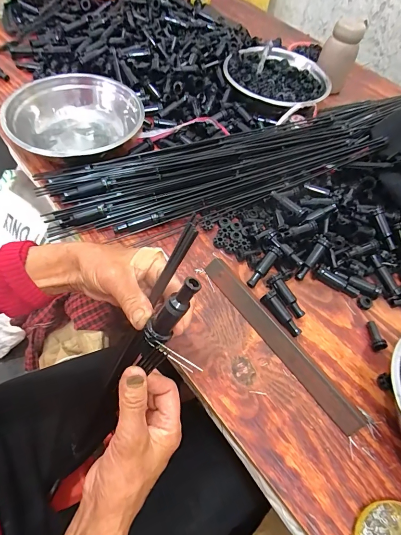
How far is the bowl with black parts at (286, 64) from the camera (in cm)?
71.8
